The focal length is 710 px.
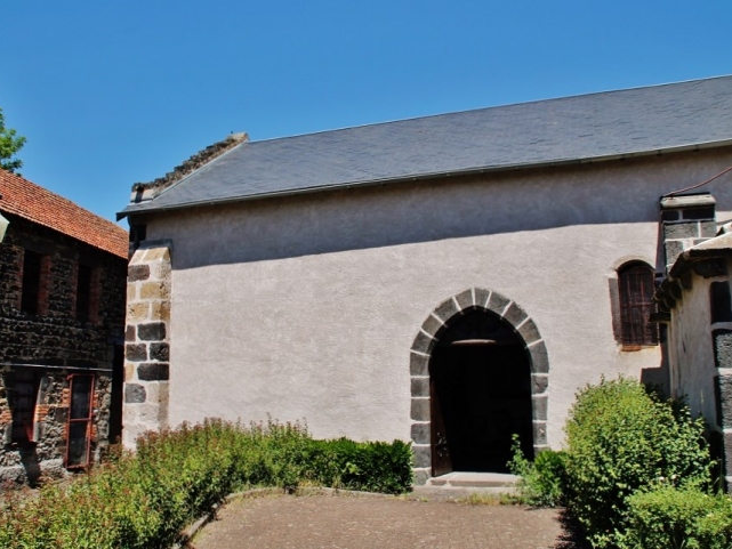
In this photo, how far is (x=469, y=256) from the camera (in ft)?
35.9

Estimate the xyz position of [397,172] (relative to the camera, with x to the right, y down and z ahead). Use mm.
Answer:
(514, -1640, 11481)

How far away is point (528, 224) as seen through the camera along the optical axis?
10755mm

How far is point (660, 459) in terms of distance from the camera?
5.46m

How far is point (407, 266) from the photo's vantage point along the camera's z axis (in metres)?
11.2

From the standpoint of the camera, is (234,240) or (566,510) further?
(234,240)

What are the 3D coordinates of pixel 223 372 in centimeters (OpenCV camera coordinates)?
(-243, 167, 1204)

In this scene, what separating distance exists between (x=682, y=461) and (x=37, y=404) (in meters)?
12.0

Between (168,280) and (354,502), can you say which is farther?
(168,280)

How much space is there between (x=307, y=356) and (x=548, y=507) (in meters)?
4.43

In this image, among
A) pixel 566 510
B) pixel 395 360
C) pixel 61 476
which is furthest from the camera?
pixel 61 476

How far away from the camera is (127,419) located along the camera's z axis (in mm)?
12239

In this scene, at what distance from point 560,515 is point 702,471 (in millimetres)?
3316

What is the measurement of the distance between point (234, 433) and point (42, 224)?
602 centimetres

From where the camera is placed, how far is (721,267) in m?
5.57

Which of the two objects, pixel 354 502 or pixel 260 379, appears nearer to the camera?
pixel 354 502

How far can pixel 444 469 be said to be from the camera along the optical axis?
11144 mm

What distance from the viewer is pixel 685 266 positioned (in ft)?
19.8

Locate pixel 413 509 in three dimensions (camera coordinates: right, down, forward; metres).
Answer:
(0.61, 2.98, 9.01)

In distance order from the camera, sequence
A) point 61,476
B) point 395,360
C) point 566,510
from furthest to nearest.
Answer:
point 61,476 > point 395,360 > point 566,510

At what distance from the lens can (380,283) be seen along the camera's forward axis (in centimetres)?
1133

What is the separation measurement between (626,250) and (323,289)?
468 cm

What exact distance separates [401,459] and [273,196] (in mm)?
4804
